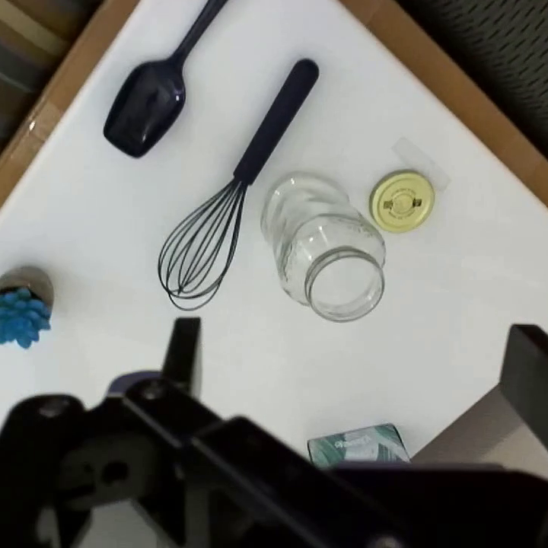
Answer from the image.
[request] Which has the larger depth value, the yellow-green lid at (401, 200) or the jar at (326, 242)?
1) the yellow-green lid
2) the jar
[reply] 1) the yellow-green lid
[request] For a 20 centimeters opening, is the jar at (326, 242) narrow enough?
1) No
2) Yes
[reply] 2) Yes
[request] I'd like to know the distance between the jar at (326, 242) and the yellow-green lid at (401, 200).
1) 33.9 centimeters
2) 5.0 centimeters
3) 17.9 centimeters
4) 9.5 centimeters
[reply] 3) 17.9 centimeters
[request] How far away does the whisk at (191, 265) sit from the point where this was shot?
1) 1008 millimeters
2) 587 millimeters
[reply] 2) 587 millimeters
